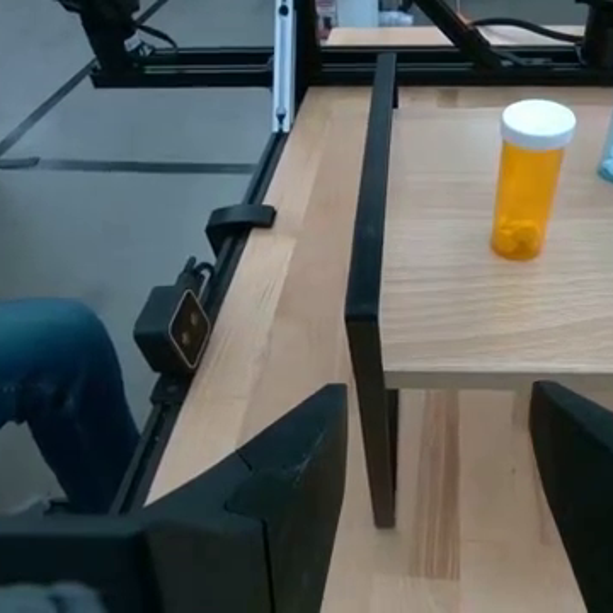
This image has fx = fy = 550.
[request] Should the arm shift up or down, in the image from its camera, to be aimed at the small orange bottle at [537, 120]? Tell me briefly.
[reply] It's up.
[request] Question for the scene: gripper goes 5 cm ahead in its facing direction — is the small orange bottle still beyond it?
[reply] Yes.
[request] Lateral offset, tool tip to the small orange bottle? Tell me briefly.
[reply] 4.4 cm right, roughly.
